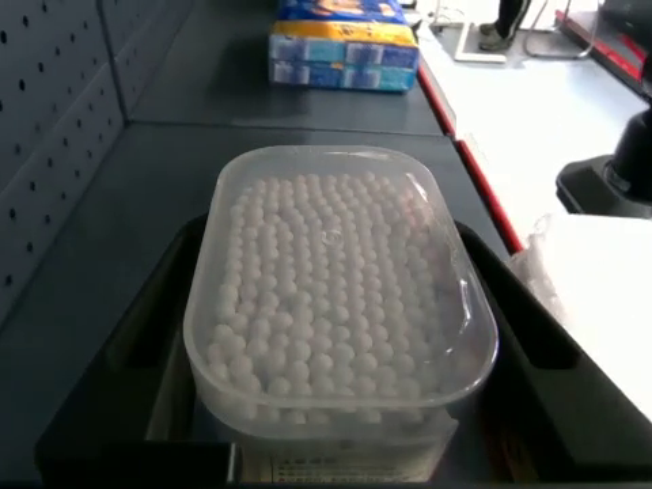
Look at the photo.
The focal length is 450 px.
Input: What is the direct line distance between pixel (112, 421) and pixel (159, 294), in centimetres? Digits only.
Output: 3.4
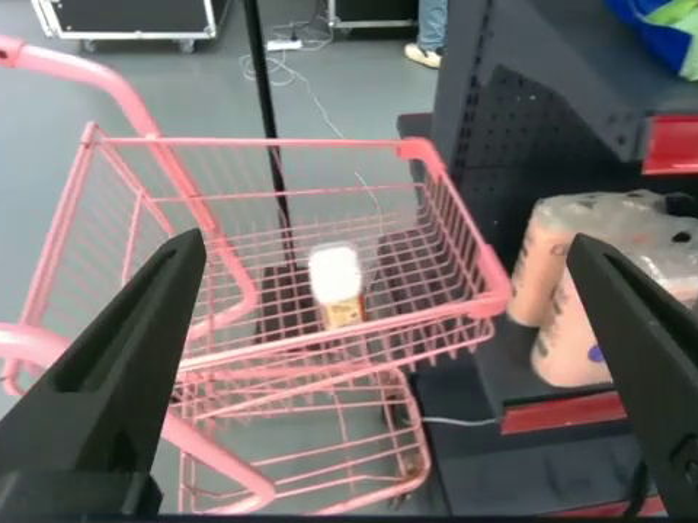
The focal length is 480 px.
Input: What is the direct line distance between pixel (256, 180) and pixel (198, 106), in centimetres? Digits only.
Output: 59.6
